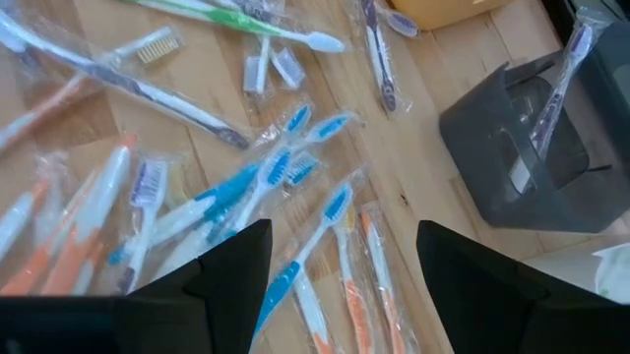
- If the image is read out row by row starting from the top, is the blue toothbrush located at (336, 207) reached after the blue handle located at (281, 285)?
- no
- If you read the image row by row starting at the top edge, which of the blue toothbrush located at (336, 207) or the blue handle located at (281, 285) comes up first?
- the blue toothbrush
